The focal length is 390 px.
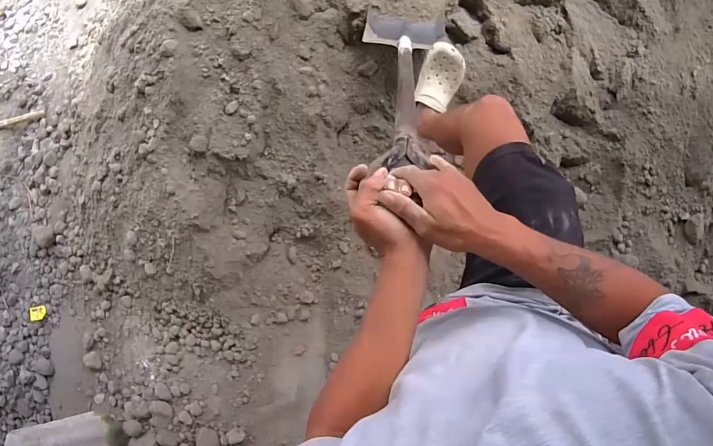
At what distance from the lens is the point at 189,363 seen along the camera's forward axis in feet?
4.493

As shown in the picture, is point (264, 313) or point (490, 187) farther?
point (264, 313)

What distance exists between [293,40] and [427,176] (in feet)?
2.864

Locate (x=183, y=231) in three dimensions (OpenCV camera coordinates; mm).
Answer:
(-553, 31, 1172)

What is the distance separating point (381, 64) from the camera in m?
1.178

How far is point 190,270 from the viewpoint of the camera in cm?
124.0

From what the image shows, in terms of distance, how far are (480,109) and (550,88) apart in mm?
802

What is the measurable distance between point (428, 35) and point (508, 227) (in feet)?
2.634

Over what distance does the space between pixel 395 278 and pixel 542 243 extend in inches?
6.23

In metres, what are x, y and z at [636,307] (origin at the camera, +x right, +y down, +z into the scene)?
(0.278, 0.087, 0.308)

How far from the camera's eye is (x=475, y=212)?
39.5 cm

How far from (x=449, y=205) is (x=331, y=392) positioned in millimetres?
232

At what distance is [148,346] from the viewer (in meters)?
1.400

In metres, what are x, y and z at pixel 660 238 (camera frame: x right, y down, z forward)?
(1.145, 0.076, 1.139)

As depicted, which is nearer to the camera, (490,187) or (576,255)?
(576,255)

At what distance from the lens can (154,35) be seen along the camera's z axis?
0.990 metres

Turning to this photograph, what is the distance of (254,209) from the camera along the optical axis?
4.191 feet

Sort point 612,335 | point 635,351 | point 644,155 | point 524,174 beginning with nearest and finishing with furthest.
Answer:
point 635,351
point 612,335
point 524,174
point 644,155

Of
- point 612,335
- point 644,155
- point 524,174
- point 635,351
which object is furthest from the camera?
point 644,155

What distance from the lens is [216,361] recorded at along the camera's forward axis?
1361 mm

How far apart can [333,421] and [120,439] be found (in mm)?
1521

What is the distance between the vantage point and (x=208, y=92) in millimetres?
1091

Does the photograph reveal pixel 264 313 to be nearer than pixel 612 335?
No
